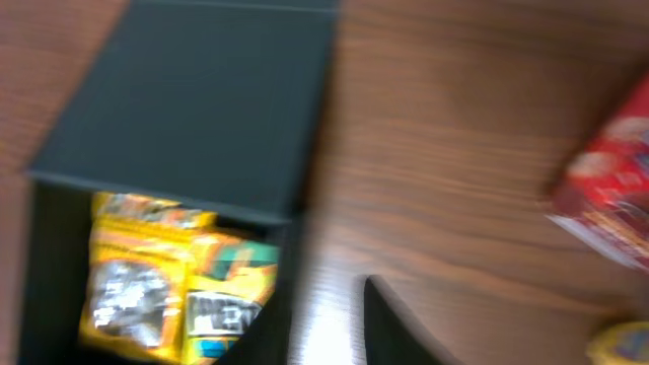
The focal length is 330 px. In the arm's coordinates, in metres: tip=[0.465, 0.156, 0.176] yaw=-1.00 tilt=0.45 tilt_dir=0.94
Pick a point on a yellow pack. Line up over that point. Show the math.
Yellow pack: at (145, 228)
Where the gripper would land: (360, 221)
Error right in the image ≈ -0.179 m
Error up in the image ≈ -0.007 m
Image right, in the arm's axes = (cos(yaw), sin(yaw)) = (cos(-1.00), sin(-1.00)) = (0.540, -0.841)
Image up, in the arm's axes = (-sin(yaw), cos(yaw)) = (0.841, 0.540)
Move = error right × image right + error up × image up = -0.179 × (0.540, -0.841) + (-0.007) × (0.841, 0.540) = (-0.103, 0.147) m
New position = tip + move = (0.465, 0.156) + (-0.103, 0.147) = (0.362, 0.303) m
Length of the move = √((-0.103)² + 0.147²) = 0.179 m
Already lined up (within 0.02 m)? 0.179 ≥ 0.02, so no
